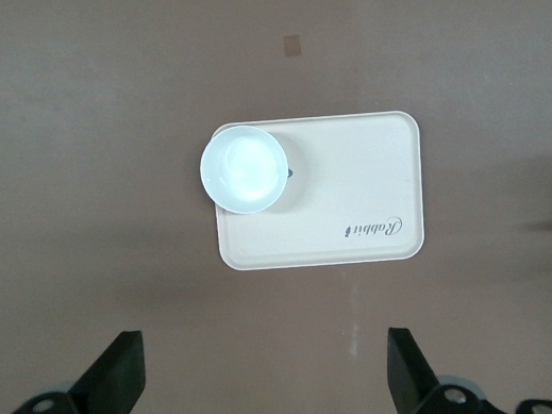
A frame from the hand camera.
1. Along the gripper's forward direction, how far do the fingertips have left to the white bowl located at (244, 163) in centimetres?
43 centimetres.
2. Is the white bowl located at (244, 163) further left than the gripper is? Yes or no?
Yes.
